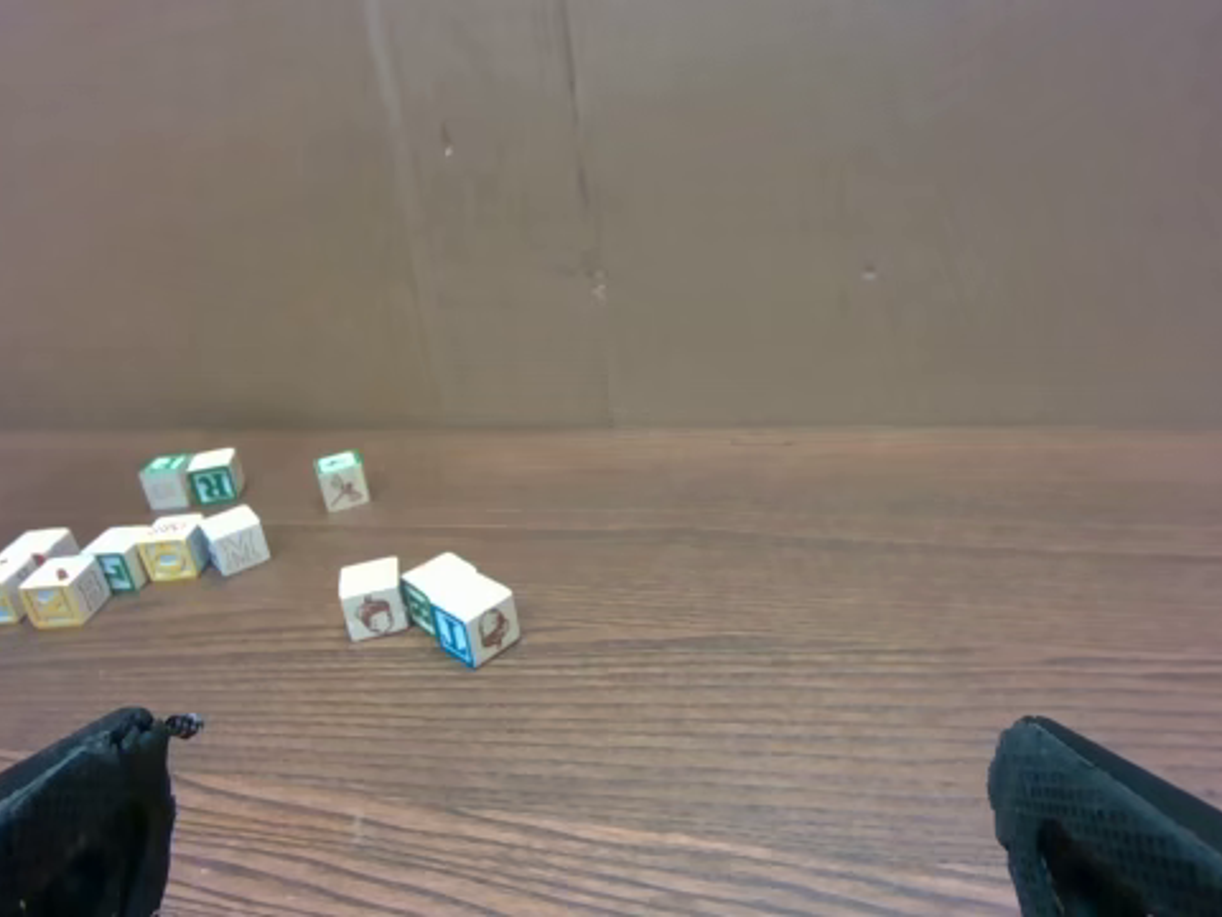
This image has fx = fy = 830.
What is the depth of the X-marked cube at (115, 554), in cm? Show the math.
Physical size ≈ 3.9 cm
Edge pixels: (115, 528), (115, 592)
Size in pixels = 592 - 528 = 64 px
Depth = focal length * physical size / size in pixels = 830 * 3.9 / 64 = 50.6 cm
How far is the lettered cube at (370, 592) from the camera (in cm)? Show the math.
Physical size ≈ 3.8 cm
Edge pixels: (365, 565), (379, 634)
Size in pixels = sqrt((379 - 365)^2 + (634 - 565)^2) = 70 px
Depth = focal length * physical size / size in pixels = 830 * 3.8 / 70 = 45.1 cm
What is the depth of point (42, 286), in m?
0.762
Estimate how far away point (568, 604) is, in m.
0.445
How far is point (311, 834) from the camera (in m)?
0.325
